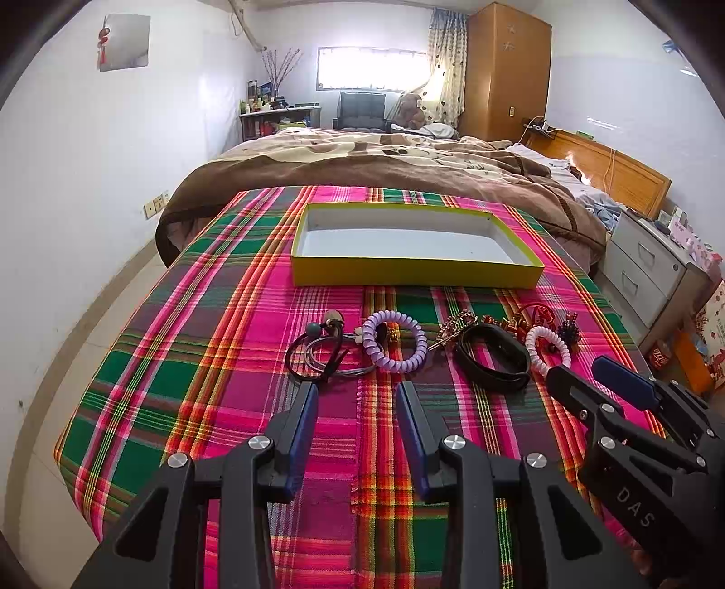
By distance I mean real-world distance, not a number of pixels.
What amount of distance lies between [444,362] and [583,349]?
6.59 inches

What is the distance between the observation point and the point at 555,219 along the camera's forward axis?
0.78 m

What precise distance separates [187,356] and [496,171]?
1357mm

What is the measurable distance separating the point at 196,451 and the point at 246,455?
0.366 ft

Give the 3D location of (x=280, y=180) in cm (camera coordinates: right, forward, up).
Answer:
(-23.9, 74.7, 41.1)

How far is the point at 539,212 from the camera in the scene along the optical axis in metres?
0.79

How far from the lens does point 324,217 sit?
1.194 feet

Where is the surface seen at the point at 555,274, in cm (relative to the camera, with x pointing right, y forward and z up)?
(27.4, 31.7, 5.9)

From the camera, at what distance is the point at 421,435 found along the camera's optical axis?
0.08 metres

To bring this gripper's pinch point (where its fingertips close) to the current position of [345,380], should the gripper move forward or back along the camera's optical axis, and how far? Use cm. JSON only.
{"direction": "forward", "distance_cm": 6.3}

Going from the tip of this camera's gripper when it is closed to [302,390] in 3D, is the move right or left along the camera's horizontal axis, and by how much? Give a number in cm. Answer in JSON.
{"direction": "left", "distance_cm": 2.3}

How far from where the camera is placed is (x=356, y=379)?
0.636 feet

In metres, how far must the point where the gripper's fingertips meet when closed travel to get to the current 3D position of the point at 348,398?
0.06

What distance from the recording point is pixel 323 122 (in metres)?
2.42

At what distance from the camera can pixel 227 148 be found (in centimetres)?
195.9

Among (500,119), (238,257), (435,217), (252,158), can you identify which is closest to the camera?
(238,257)

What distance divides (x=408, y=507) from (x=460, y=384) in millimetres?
98

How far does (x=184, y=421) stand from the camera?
15.5cm

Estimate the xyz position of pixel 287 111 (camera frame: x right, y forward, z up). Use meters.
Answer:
(-0.693, 2.075, 1.972)

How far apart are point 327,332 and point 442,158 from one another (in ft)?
3.88

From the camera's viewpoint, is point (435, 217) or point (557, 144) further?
point (557, 144)

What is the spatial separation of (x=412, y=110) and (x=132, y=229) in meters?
2.61

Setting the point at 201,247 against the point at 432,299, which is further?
the point at 201,247

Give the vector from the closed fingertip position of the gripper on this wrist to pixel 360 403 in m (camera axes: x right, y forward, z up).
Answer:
(0.001, 0.049, -0.023)

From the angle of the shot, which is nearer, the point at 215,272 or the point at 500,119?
the point at 215,272

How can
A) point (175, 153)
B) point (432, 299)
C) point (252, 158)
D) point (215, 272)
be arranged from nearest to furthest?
point (432, 299) → point (215, 272) → point (252, 158) → point (175, 153)

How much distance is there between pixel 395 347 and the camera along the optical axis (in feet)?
0.72
